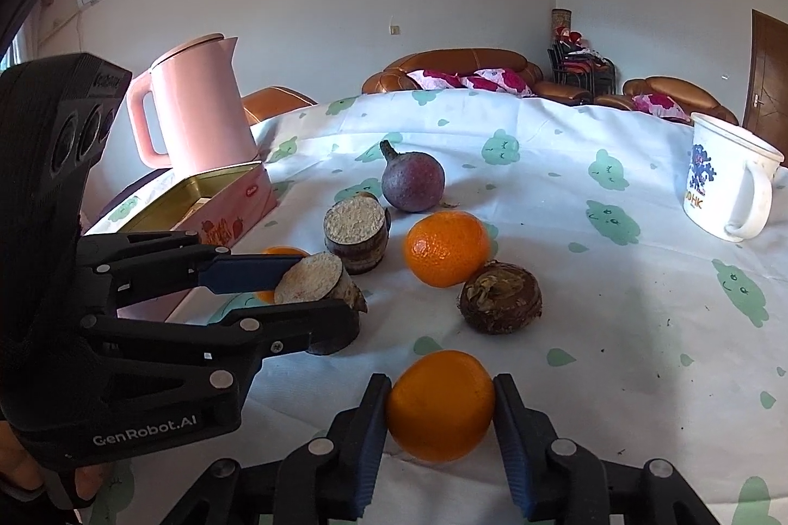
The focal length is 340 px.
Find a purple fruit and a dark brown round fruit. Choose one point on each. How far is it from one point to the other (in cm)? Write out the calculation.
Purple fruit: at (412, 183), depth ≈ 23.3 cm
Dark brown round fruit: at (499, 298), depth ≈ 15.3 cm
Gap in the image plane ≈ 9.6 cm
Depth gap = 23.3 - 15.3 = 8.0 cm
Total distance = sqrt(gap in the image plane^2 + depth gap^2) = sqrt(9.6^2 + 8.0^2) = 12.5 cm
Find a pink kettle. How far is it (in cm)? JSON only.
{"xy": [191, 82], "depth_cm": 27.8}
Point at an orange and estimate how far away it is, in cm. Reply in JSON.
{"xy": [442, 402], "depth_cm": 9.7}
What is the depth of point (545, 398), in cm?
13.3
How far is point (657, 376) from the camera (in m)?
0.132
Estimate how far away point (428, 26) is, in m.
2.354
